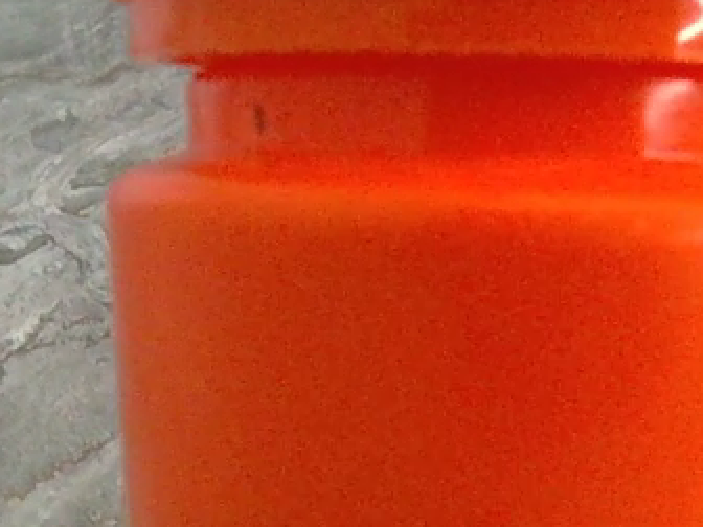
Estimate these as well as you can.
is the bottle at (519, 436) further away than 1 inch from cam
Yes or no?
Yes
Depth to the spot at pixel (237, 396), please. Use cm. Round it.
5
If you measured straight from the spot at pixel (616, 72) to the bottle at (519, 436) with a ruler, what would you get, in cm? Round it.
2
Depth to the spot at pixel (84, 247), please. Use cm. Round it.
38
